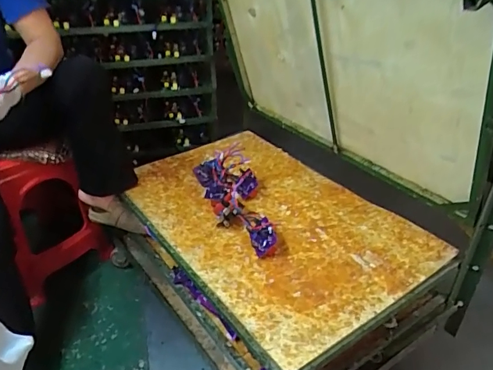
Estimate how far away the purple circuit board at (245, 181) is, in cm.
120.2
